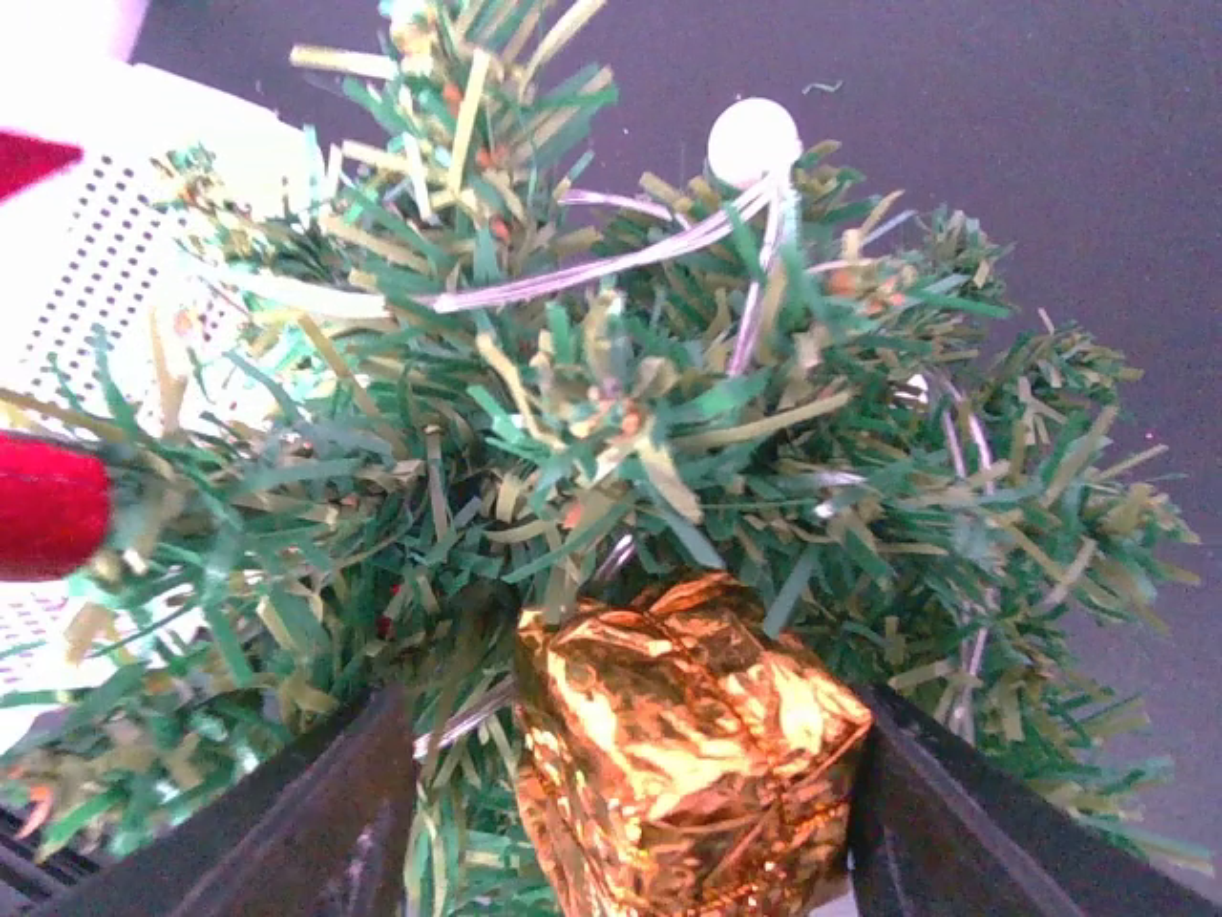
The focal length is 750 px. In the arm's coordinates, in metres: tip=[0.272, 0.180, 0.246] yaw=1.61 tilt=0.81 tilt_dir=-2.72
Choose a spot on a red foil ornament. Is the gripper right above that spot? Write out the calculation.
Red foil ornament: pixel (52, 486)
Spot straight below the gripper: (625, 721)
Offset right in the picture ≈ -0.023 m
Offset up in the picture ≈ 0.019 m
Picture right, in the arm's axes = (cos(yaw), sin(yaw)) = (cos(1.61), sin(1.61)) = (-0.039, 0.999)
Picture up, in the arm's axes = (-sin(yaw), cos(yaw)) = (-0.999, -0.039)
Move = offset right × picture right + offset up × picture up = -0.023 × (-0.039, 0.999) + 0.019 × (-0.999, -0.039) = (-0.018, -0.024) m
Target = tip + move = (0.272, 0.180) + (-0.018, -0.024) = (0.254, 0.156) m
Distance to move = √((-0.018)² + (-0.024)²) = 0.030 m
Lined up (within 0.02 m)? 0.030 ≥ 0.02, so no
